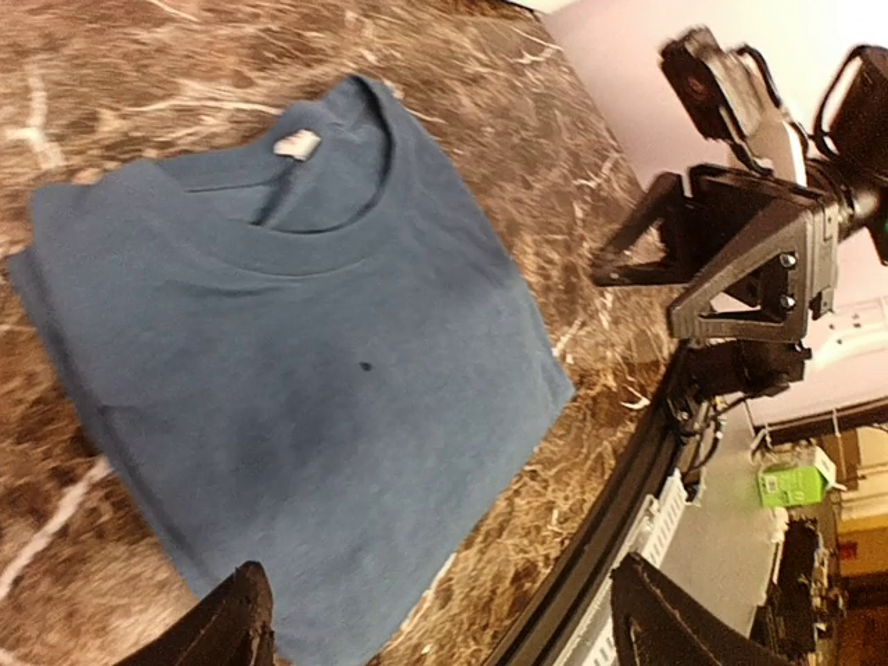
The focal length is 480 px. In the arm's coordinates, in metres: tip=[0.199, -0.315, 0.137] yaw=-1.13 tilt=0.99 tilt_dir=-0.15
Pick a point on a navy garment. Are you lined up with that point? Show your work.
Navy garment: at (300, 350)
Spot straight below the gripper: (277, 545)
Error right in the image ≈ 0.007 m
Error up in the image ≈ 0.081 m
Image right, in the arm's axes = (cos(yaw), sin(yaw)) = (cos(-1.13), sin(-1.13)) = (0.427, -0.904)
Image up, in the arm's axes = (-sin(yaw), cos(yaw)) = (0.904, 0.427)
Move = error right × image right + error up × image up = 0.007 × (0.427, -0.904) + 0.081 × (0.904, 0.427) = (0.076, 0.028) m
Target = tip + move = (0.199, -0.315) + (0.076, 0.028) = (0.275, -0.287) m
Length of the move = √(0.076² + 0.028²) = 0.081 m
Lined up (within 0.02 m)? 0.081 ≥ 0.02, so no
